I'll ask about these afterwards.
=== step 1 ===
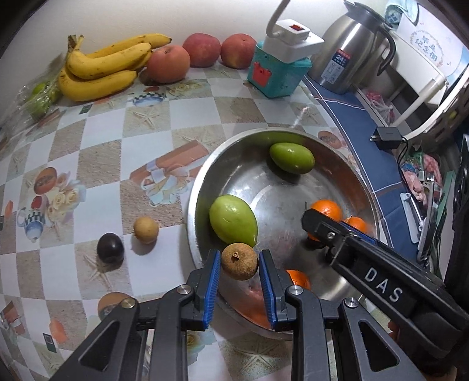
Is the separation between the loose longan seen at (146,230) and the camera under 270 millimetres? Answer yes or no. yes
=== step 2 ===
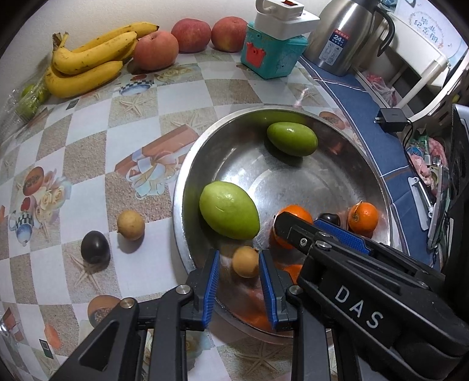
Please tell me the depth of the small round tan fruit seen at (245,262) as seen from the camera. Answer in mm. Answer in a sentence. From the viewpoint of this photo, the small round tan fruit seen at (245,262) is 116 millimetres away.
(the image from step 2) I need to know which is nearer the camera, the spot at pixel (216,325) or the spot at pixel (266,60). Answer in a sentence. Checking the spot at pixel (216,325) against the spot at pixel (266,60), the one with less depth is the spot at pixel (216,325).
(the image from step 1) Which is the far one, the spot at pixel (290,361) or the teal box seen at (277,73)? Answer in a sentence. Of the two, the spot at pixel (290,361) and the teal box seen at (277,73), the farther is the teal box seen at (277,73).
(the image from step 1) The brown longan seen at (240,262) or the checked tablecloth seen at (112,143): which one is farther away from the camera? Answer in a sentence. For the brown longan seen at (240,262) versus the checked tablecloth seen at (112,143), the deeper object is the checked tablecloth.
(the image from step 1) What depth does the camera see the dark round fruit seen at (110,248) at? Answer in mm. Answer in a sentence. Looking through the camera, the dark round fruit seen at (110,248) is about 132 millimetres away.
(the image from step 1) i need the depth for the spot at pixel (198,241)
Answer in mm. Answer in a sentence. The estimated depth of the spot at pixel (198,241) from the camera is 144 millimetres.
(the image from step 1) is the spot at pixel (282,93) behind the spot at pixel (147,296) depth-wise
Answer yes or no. yes
